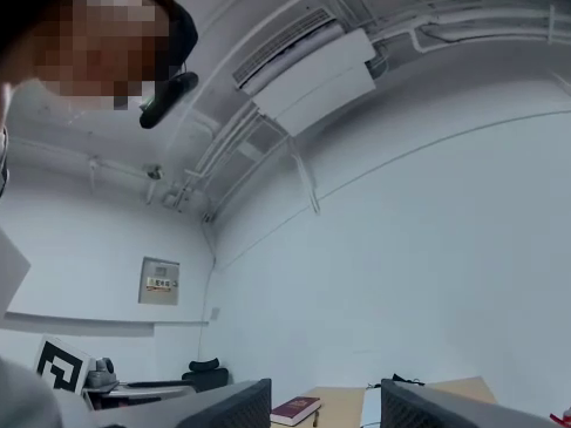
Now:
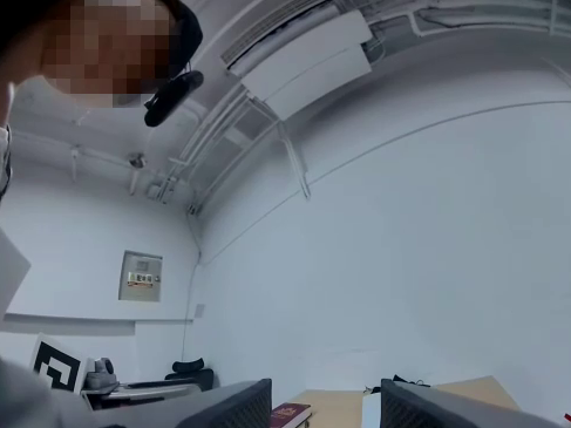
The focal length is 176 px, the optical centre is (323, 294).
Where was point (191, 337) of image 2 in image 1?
[207, 338]
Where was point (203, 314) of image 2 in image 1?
[218, 317]
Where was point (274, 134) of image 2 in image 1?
[285, 149]
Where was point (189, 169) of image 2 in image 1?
[204, 180]
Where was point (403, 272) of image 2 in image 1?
[402, 283]
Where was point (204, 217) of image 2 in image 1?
[218, 225]
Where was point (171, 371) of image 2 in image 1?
[188, 370]
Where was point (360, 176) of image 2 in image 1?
[365, 193]
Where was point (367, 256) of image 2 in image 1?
[370, 268]
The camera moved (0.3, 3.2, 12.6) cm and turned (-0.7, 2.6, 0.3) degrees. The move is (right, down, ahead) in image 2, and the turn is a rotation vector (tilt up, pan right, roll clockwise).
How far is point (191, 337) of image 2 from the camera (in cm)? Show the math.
Same point in image 1: (207, 338)
Lens distortion: too large to triangulate
Depth by eye ≈ 170.2 cm
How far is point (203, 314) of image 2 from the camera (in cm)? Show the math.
Same point in image 1: (218, 317)
Lens distortion: too large to triangulate
Depth by eye ≈ 179.6 cm
